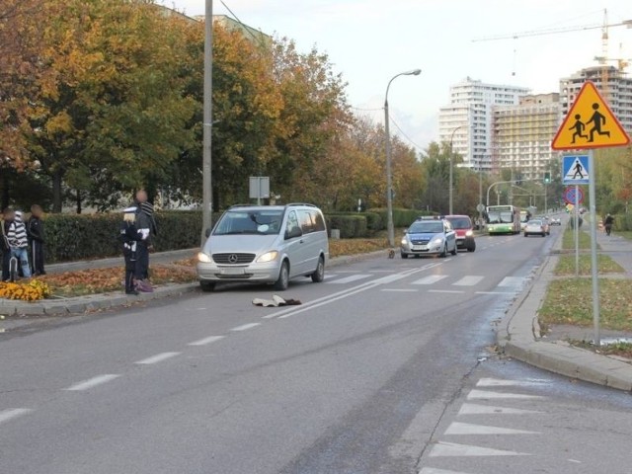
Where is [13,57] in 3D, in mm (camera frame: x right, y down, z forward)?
(-6393, -3786, 15367)

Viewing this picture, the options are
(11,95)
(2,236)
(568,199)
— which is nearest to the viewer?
(2,236)

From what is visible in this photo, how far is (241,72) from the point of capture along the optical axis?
1233 inches

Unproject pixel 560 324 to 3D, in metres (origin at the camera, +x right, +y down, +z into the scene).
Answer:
(3.55, 1.27, 10.56)

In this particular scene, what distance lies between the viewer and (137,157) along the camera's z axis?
25.0 m

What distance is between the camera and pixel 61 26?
22.6 metres

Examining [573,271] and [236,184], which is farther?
[236,184]

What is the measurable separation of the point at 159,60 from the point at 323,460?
23.5m

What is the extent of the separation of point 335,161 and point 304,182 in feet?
16.3

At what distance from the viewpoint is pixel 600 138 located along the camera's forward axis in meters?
8.37

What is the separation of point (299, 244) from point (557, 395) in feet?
36.2

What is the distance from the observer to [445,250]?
1210 inches

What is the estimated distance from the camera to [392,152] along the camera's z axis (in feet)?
236

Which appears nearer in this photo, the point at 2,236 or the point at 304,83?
the point at 2,236

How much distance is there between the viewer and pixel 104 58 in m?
23.8

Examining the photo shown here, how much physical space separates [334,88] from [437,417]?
34.3 metres

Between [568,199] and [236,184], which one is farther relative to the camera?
[236,184]

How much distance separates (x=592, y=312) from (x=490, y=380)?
4.89 metres

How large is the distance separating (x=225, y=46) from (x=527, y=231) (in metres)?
41.6

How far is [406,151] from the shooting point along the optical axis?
74.9 meters

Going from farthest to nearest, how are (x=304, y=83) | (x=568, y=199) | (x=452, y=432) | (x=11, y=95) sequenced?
1. (x=304, y=83)
2. (x=568, y=199)
3. (x=11, y=95)
4. (x=452, y=432)

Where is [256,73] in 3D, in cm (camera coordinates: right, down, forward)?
(-267, -729, 3247)

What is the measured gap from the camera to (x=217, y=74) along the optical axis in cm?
3075
